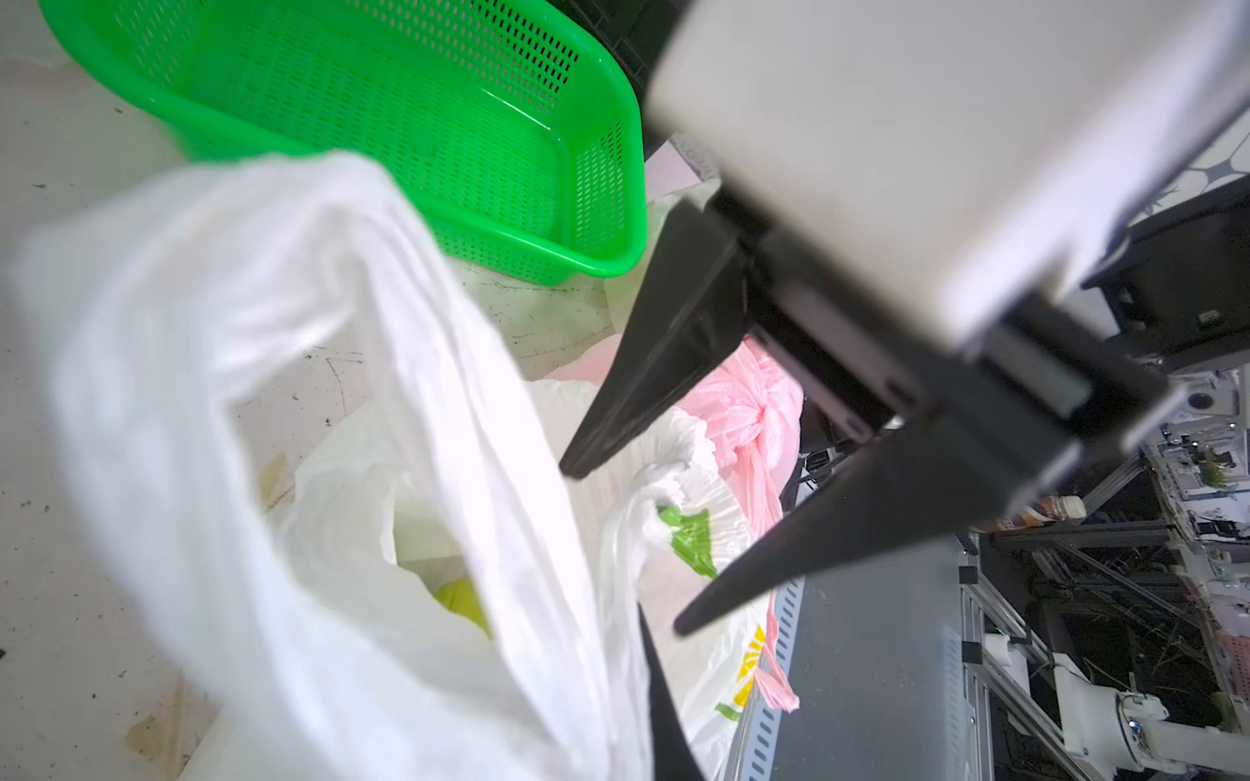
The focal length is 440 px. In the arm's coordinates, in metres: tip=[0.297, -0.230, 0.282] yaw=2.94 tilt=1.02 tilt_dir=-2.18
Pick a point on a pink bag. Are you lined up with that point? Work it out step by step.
Pink bag: pixel (749, 399)
Going straight down, the gripper lands at: (404, 604)
Offset right in the picture ≈ 0.147 m
Offset up in the picture ≈ 0.108 m
Picture right, in the arm's axes = (cos(yaw), sin(yaw)) = (cos(2.94), sin(2.94)) = (-0.980, 0.200)
Picture up, in the arm's axes = (-sin(yaw), cos(yaw)) = (-0.200, -0.980)
Move = offset right × picture right + offset up × picture up = 0.147 × (-0.980, 0.200) + 0.108 × (-0.200, -0.980) = (-0.166, -0.076) m
Target = tip + move = (0.297, -0.230) + (-0.166, -0.076) = (0.131, -0.306) m
Distance to move = √((-0.166)² + (-0.076)²) = 0.183 m
Lined up (within 0.02 m)? 0.183 ≥ 0.02, so no
